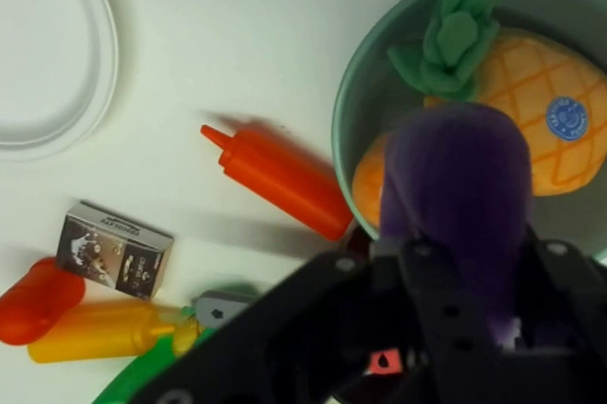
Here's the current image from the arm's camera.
<question>Depth of the yellow bottle located at <99, 330> from the viewer?
(A) 7 inches
(B) 16 inches
(C) 11 inches</question>
<answer>(B) 16 inches</answer>
<question>Jaw opening for the small carton?
(A) 2 inches
(B) 1 inch</question>
<answer>(A) 2 inches</answer>
<question>Give an estimate of the overall length of the small carton.
(A) 3 inches
(B) 4 inches
(C) 2 inches</question>
<answer>(A) 3 inches</answer>
<question>In three-dimensional space, how far apart are the red bottle located at <286, 182> and the small carton located at <112, 252>?
(A) 3 inches
(B) 2 inches
(C) 11 inches
(D) 6 inches</question>
<answer>(D) 6 inches</answer>
